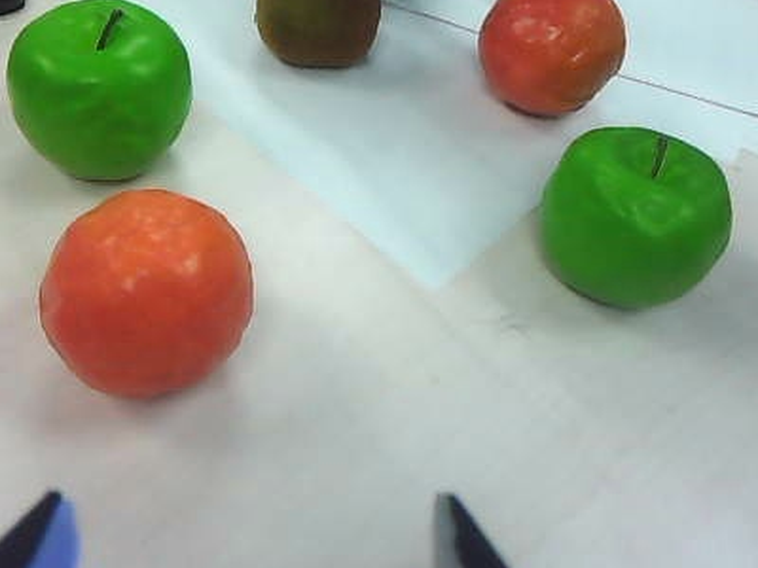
Q: If this picture were projected onto a screen, which side would the green apple @ 97,71 be on for the audience in front: right or left?
A: left
Q: Suppose a hand presses on the camera-view left side of the green apple @ 97,71 and shoves it sideways; will the green apple @ 97,71 go away from the gripper or toward the gripper?
A: toward the gripper
